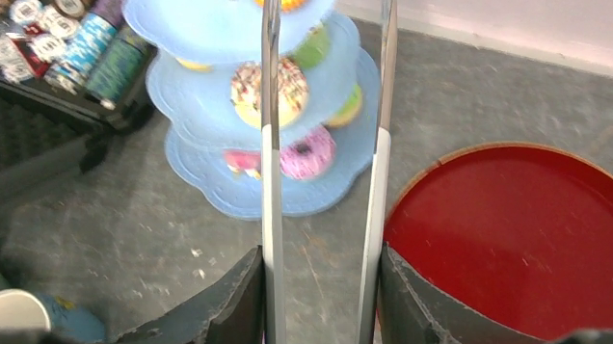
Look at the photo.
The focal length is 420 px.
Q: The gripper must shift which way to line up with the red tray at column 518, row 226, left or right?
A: right
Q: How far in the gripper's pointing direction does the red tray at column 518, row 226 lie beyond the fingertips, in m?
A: approximately 0.185 m
